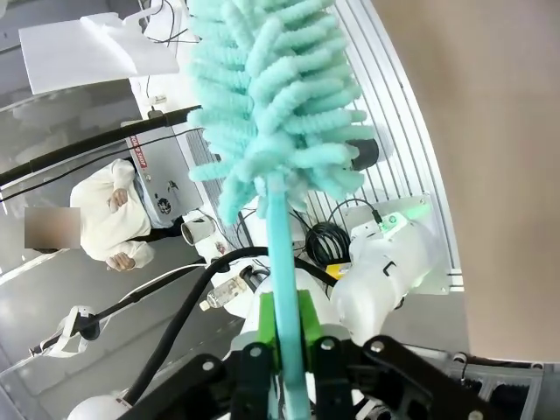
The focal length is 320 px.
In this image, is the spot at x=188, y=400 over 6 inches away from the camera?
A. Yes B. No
B. No
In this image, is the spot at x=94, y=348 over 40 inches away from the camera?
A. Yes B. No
A. Yes
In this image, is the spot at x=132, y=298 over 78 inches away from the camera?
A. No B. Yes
A. No
